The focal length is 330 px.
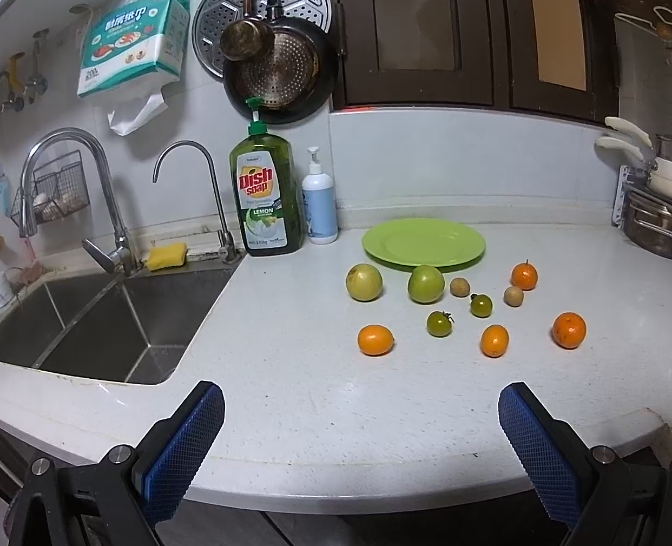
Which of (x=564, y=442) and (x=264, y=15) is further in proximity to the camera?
(x=264, y=15)

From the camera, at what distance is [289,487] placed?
222 mm

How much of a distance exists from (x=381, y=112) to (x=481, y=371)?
528 millimetres

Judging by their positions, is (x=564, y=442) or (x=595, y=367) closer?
(x=564, y=442)

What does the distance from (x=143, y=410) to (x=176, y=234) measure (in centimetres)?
54.0

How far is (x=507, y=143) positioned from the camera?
615 mm

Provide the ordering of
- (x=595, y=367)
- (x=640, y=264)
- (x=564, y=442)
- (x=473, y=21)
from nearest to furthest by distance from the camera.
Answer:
(x=564, y=442) < (x=595, y=367) < (x=640, y=264) < (x=473, y=21)

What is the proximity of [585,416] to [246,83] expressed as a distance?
72.9 centimetres

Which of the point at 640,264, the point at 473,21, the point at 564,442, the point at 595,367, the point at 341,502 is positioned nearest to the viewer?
the point at 564,442

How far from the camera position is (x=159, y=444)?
7.1 cm

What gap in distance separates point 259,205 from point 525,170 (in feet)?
1.887

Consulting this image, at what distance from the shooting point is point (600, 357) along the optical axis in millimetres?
289

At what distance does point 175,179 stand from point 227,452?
64.6 cm

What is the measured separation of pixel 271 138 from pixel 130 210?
0.459m

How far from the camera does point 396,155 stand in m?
0.653

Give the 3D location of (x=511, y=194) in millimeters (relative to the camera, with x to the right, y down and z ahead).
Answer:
(396, -184, 668)

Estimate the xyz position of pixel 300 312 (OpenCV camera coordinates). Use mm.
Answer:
(-49, 53, 447)

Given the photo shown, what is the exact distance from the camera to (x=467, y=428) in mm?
252

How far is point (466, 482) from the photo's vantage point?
0.674 ft

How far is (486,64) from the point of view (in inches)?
23.39

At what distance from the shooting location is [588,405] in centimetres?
23.8

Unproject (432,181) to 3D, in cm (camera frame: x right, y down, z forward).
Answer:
(20.3, -19.8, 67.3)

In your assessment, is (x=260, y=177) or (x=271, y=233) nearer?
(x=260, y=177)
